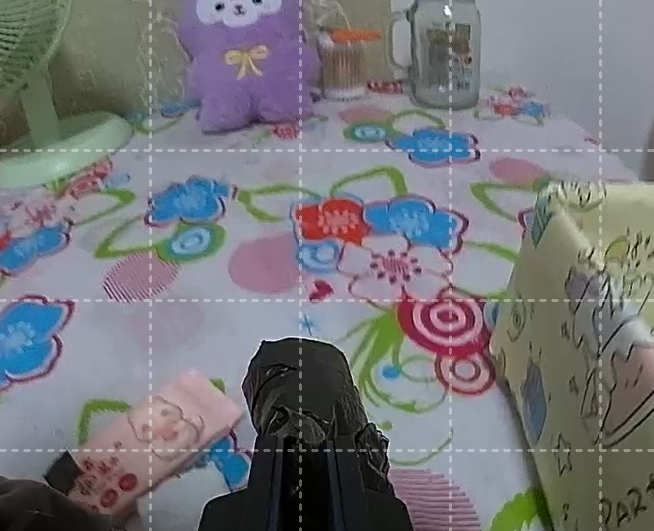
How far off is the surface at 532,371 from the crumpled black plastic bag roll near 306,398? ~102 mm
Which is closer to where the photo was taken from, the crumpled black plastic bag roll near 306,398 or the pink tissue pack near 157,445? the crumpled black plastic bag roll
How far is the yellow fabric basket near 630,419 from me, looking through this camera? ~114 mm
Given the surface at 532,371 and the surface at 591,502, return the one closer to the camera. the surface at 591,502
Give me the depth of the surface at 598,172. ~414 mm
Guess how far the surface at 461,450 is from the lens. ~206 mm
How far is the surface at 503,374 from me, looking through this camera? ~221 mm
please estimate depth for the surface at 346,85 ~585 mm
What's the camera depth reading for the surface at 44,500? ~113 mm
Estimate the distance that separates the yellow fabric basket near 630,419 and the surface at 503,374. ~107 mm
